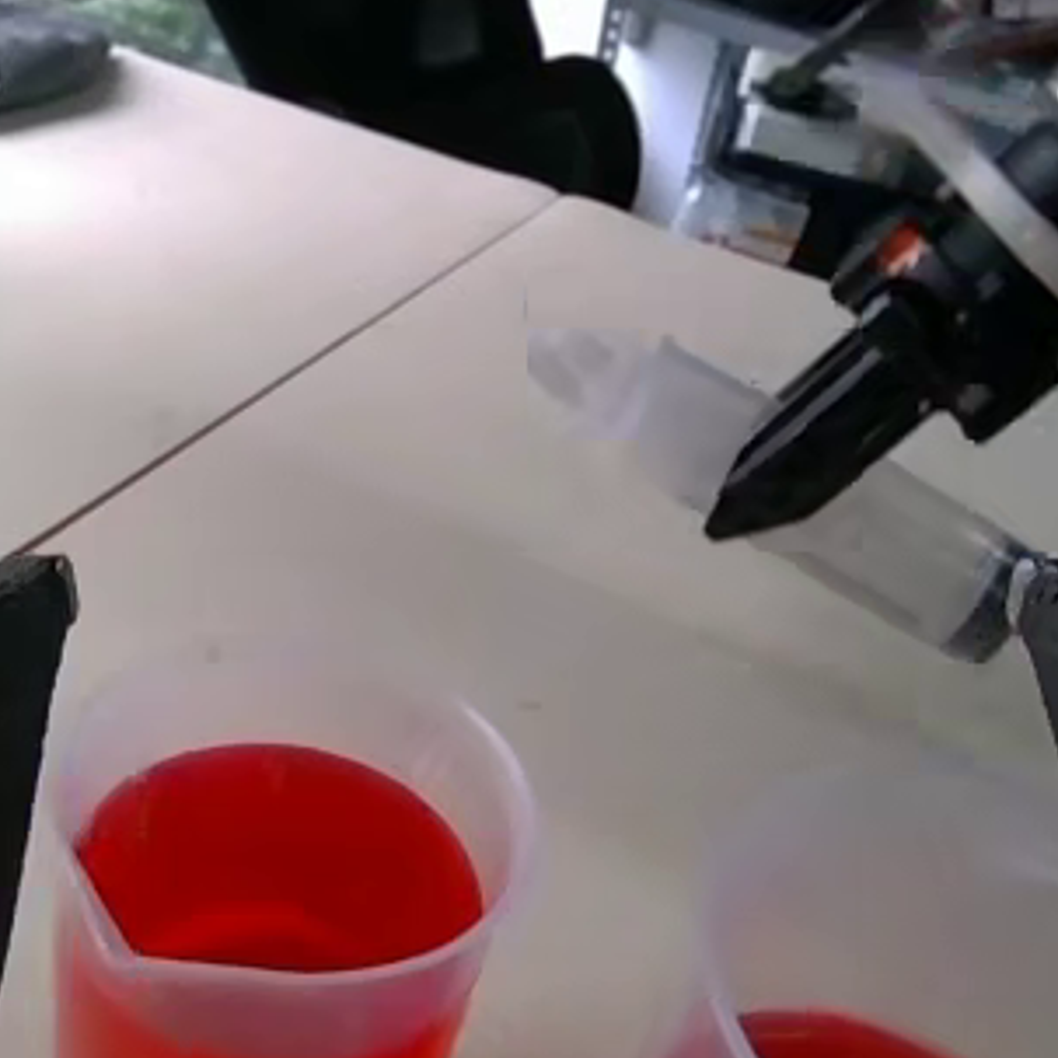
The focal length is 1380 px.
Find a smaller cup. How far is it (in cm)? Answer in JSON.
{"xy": [277, 1003], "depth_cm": 18.7}
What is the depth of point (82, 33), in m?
0.744
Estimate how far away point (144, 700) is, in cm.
23.6
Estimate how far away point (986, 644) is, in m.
0.377
